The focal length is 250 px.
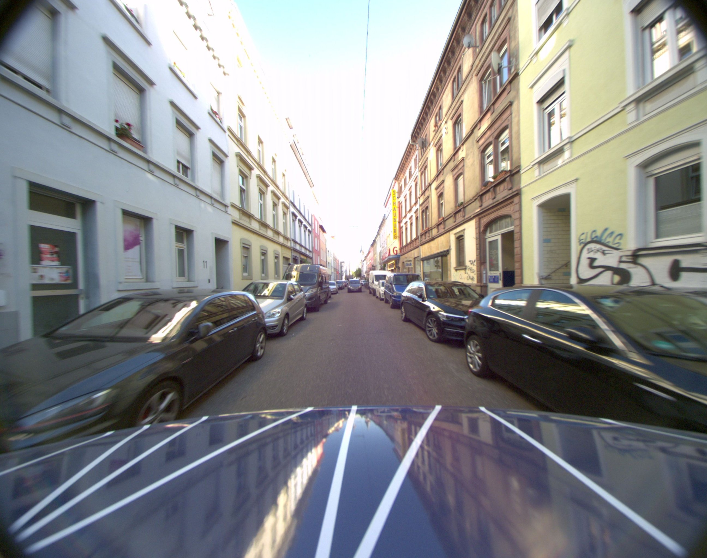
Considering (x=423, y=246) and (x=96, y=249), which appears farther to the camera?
(x=423, y=246)

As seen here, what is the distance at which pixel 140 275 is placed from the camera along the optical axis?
7.16 m

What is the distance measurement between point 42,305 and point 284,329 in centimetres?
479

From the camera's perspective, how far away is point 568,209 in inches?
313

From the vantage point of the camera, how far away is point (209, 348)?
3.34m

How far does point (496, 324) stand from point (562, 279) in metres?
6.58

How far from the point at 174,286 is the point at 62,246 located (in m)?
2.89

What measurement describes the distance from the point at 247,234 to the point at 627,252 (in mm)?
14723

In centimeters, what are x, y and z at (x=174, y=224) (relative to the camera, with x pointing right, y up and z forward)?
(-593, 190, 818)

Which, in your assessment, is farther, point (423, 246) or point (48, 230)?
point (423, 246)

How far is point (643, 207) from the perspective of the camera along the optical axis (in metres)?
5.19

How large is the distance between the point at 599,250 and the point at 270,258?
16.5 meters

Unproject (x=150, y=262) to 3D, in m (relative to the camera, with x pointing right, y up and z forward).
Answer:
(-5.92, 0.55, 7.19)

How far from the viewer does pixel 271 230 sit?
17638mm

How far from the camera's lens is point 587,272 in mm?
6385

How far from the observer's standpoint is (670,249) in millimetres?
4848

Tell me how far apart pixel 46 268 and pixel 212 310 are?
4323mm

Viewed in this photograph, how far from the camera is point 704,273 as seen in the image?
4.26 meters

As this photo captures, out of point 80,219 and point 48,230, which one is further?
point 80,219

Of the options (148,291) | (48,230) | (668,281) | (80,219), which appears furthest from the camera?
(148,291)

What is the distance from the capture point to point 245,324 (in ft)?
14.8

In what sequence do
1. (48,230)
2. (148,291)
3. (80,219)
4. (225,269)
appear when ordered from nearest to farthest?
(48,230) < (80,219) < (148,291) < (225,269)

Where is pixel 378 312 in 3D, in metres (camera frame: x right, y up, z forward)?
(1.18, -1.51, 12.31)
